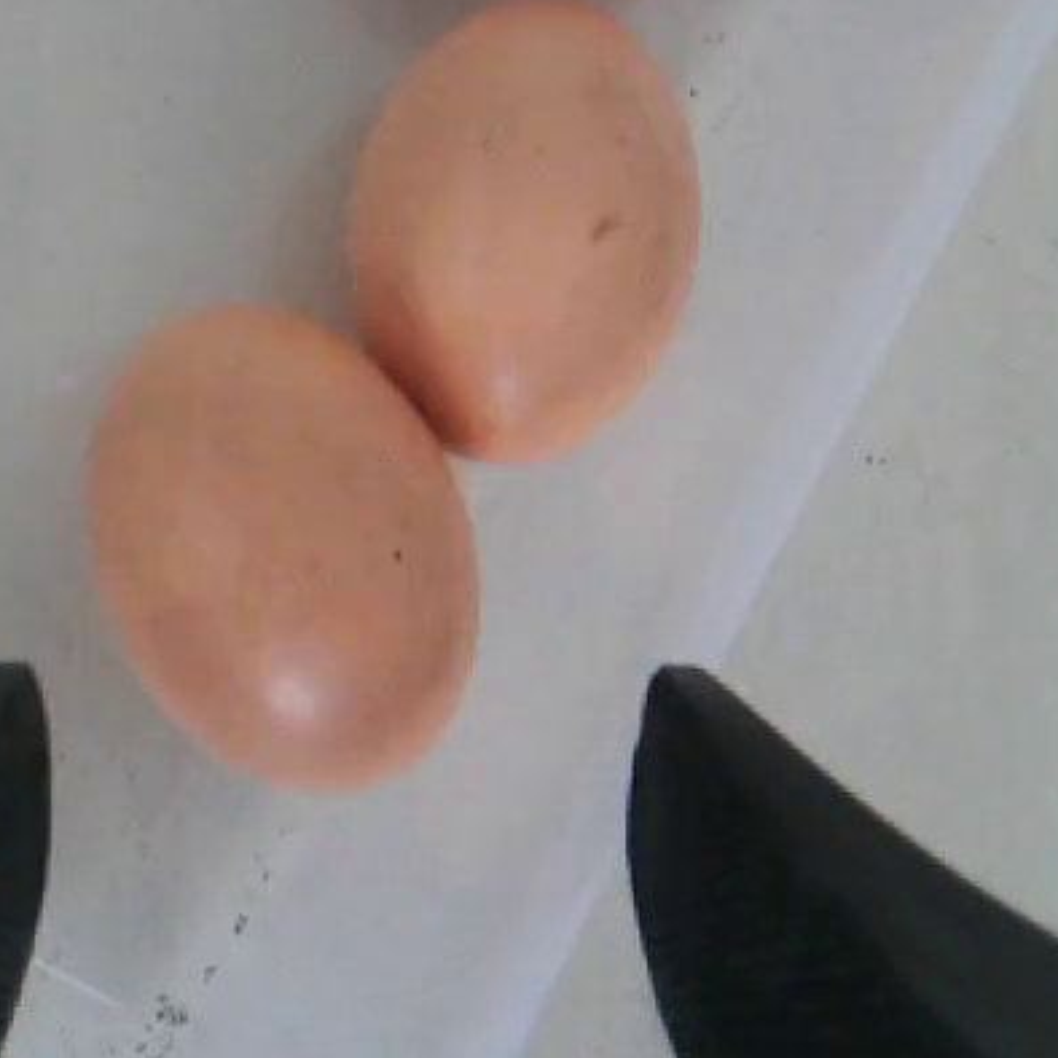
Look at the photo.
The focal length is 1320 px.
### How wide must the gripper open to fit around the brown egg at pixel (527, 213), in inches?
1.8 in

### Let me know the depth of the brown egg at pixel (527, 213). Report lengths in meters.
0.145 m

